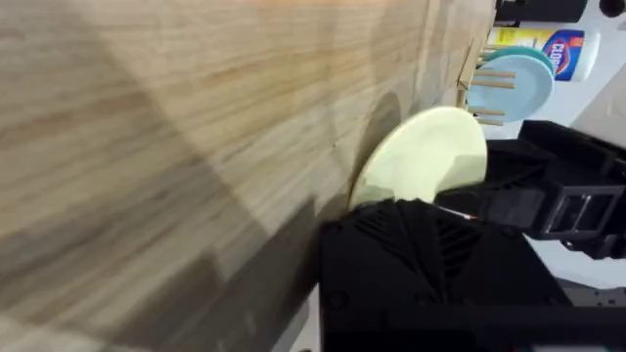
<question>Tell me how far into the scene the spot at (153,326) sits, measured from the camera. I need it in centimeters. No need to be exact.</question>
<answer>8 cm</answer>
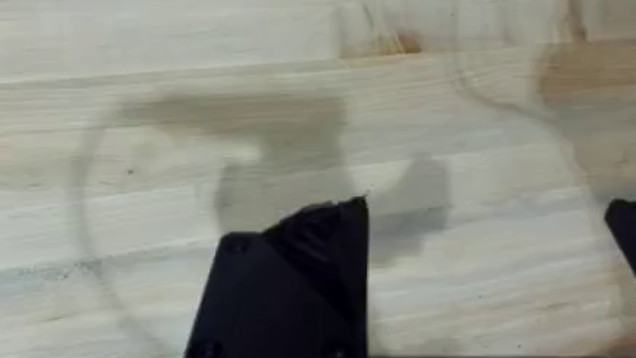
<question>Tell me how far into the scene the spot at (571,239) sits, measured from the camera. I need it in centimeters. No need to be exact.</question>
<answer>49 cm</answer>
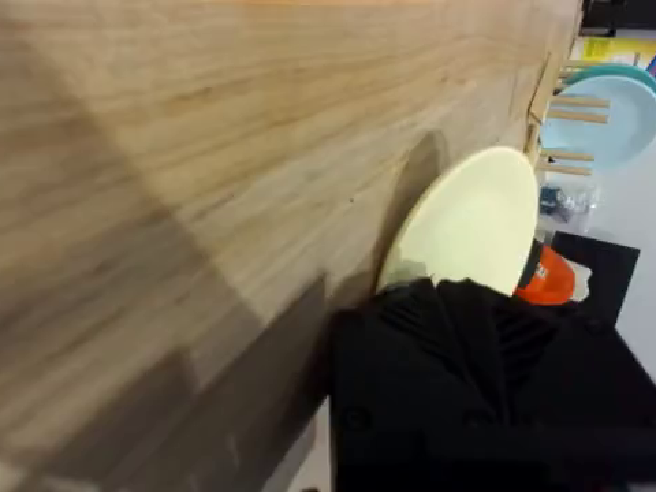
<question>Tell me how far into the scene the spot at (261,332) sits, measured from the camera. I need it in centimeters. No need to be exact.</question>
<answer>12 cm</answer>
